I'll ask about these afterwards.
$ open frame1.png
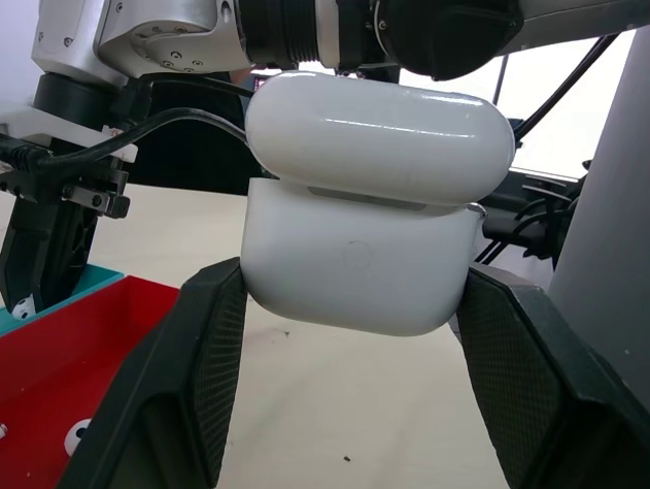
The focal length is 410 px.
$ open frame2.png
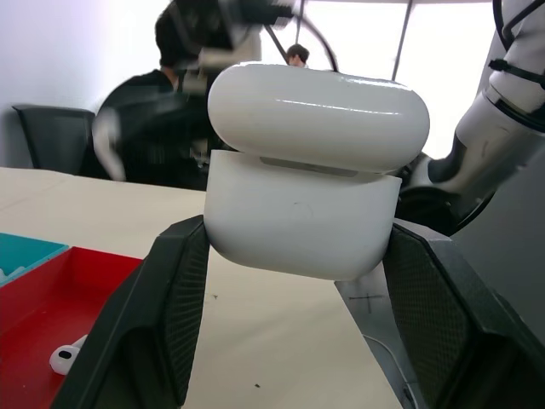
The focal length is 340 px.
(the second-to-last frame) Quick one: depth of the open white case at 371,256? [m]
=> 0.085
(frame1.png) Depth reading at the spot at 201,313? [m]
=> 0.070
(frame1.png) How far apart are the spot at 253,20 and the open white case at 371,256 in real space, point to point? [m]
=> 0.174
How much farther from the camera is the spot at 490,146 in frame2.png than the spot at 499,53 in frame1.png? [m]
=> 0.071
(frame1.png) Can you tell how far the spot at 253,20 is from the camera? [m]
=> 0.206
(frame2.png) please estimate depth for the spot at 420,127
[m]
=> 0.075
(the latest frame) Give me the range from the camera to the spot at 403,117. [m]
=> 0.074
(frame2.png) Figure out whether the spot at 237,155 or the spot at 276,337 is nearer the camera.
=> spot at 237,155
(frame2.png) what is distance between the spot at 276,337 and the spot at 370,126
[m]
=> 0.267
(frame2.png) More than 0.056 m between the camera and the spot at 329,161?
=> yep
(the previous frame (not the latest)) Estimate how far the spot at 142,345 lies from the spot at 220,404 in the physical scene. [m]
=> 0.018
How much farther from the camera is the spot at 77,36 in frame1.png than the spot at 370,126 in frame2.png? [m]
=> 0.137
